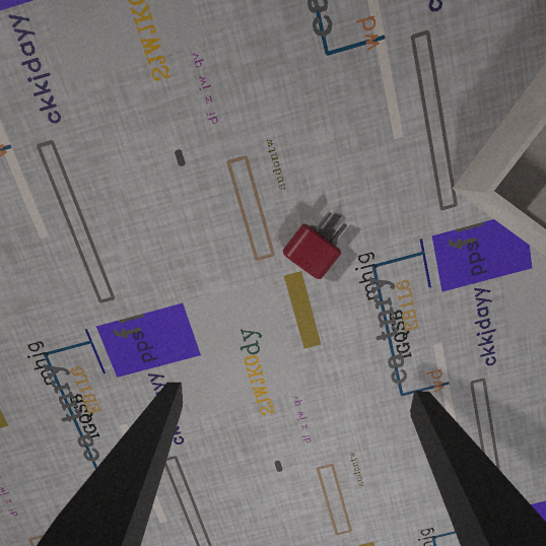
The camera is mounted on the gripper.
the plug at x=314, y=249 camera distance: 258 mm
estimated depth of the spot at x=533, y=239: 255 mm
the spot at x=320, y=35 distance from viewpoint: 242 mm
